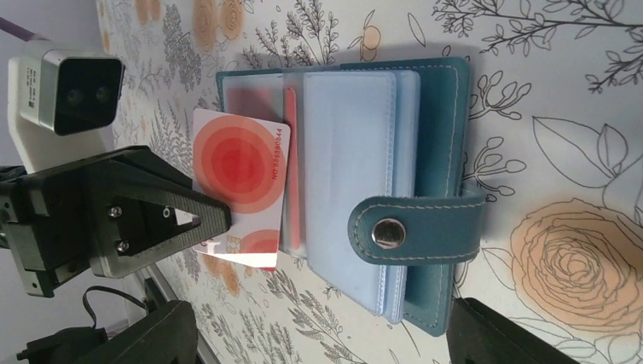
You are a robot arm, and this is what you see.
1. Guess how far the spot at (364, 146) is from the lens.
14.0 cm
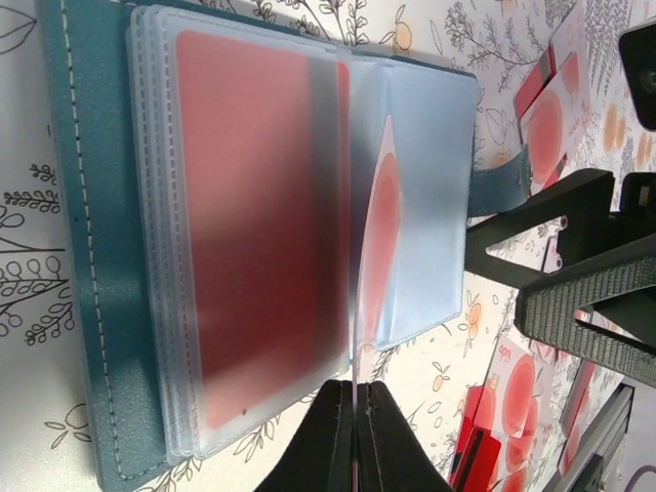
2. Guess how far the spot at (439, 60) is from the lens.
17.1 cm
